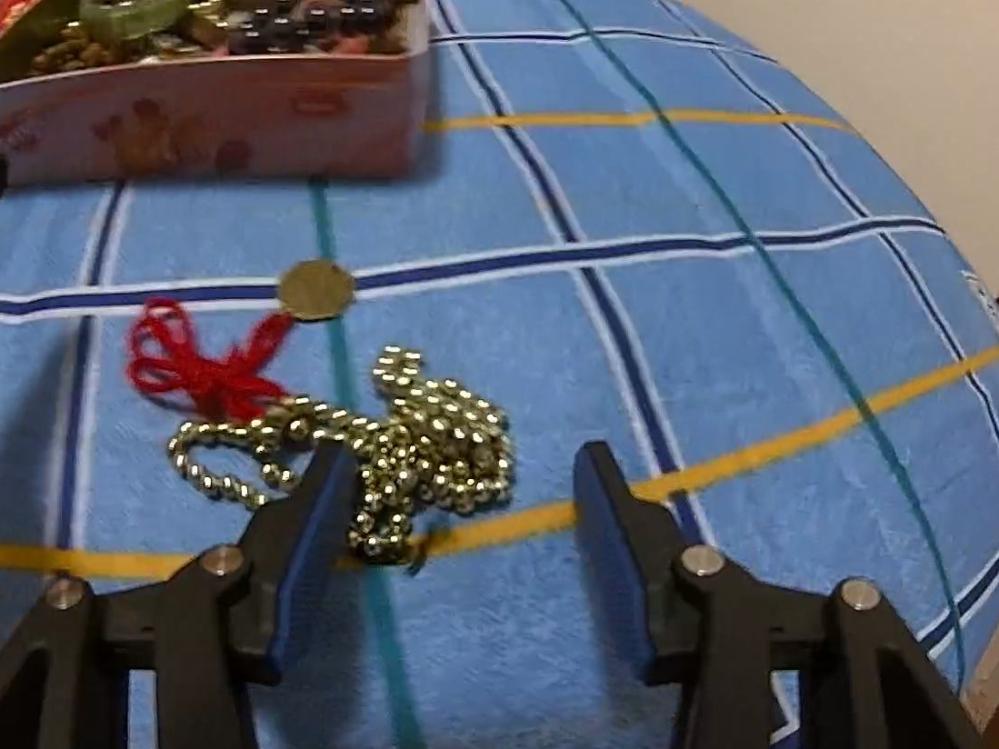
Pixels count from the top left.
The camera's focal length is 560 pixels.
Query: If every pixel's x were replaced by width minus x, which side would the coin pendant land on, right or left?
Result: Right.
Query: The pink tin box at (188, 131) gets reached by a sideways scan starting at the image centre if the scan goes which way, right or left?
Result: Left.
